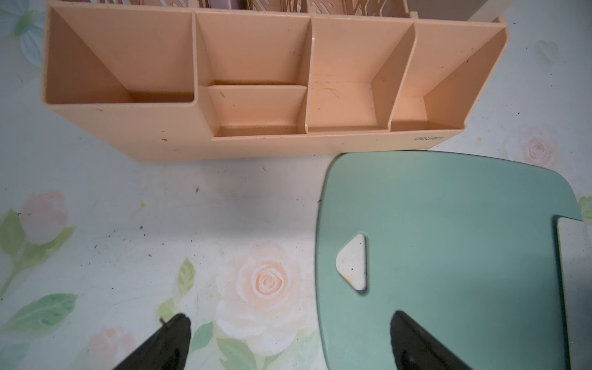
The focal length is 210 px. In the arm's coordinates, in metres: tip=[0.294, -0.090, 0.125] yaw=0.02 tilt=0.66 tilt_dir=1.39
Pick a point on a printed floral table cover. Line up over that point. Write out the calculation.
Printed floral table cover: pixel (130, 243)
Where the gripper would land: (274, 267)
Gap right in the picture ≈ -0.135 m
Gap up in the picture ≈ 0.024 m
Picture right, in the arm's axes = (cos(yaw), sin(yaw)) = (cos(0.02), sin(0.02)) = (1.000, 0.020)
Picture up, in the arm's axes = (-sin(yaw), cos(yaw)) = (-0.020, 1.000)
Move = gap right × picture right + gap up × picture up = -0.135 × (1.000, 0.020) + 0.024 × (-0.020, 1.000) = (-0.135, 0.021) m
New position = tip + move = (0.294, -0.090) + (-0.135, 0.021) = (0.159, -0.069) m
Distance to move = √((-0.135)² + 0.021²) = 0.137 m
Lined up to begin with (within 0.02 m)? 0.137 ≥ 0.02, so no
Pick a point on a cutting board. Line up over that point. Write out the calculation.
Cutting board: pixel (453, 216)
Where the gripper would land: (274, 267)
Gap right in the picture ≈ 0.209 m
Gap up in the picture ≈ 0.047 m
Picture right, in the arm's axes = (cos(yaw), sin(yaw)) = (cos(0.02), sin(0.02)) = (1.000, 0.020)
Picture up, in the arm's axes = (-sin(yaw), cos(yaw)) = (-0.020, 1.000)
Move = gap right × picture right + gap up × picture up = 0.209 × (1.000, 0.020) + 0.047 × (-0.020, 1.000) = (0.208, 0.051) m
New position = tip + move = (0.294, -0.090) + (0.208, 0.051) = (0.502, -0.039) m
Distance to move = √(0.208² + 0.051²) = 0.214 m
Lined up to begin with (within 0.02 m)? 0.214 ≥ 0.02, so no
